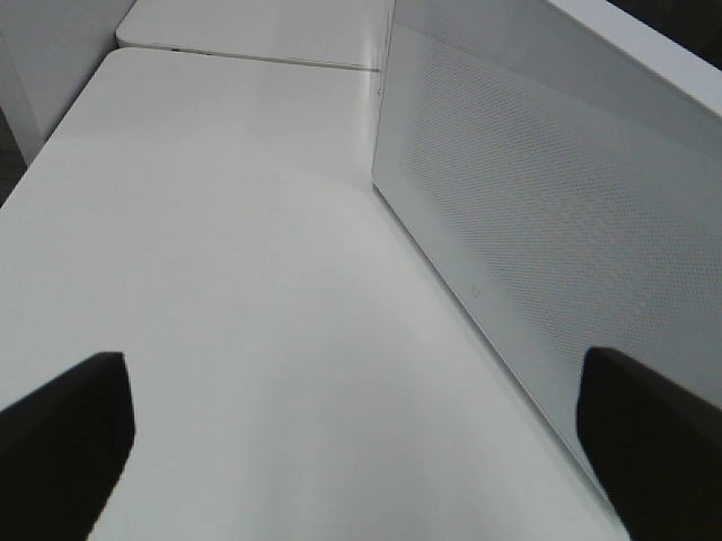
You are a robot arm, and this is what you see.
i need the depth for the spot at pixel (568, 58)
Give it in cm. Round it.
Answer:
Approx. 28 centimeters.
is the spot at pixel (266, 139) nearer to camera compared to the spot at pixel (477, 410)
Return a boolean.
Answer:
False
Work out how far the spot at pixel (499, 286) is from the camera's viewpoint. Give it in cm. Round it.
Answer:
Approx. 40 centimeters.
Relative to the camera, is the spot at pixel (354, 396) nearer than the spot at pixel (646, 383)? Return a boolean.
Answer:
False
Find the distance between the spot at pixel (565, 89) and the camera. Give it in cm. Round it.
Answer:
Approx. 29 centimeters.
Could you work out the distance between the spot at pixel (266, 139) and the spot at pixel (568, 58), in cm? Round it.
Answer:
Approx. 36 centimeters.
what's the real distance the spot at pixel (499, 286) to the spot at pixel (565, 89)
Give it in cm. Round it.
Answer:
Approx. 15 centimeters.
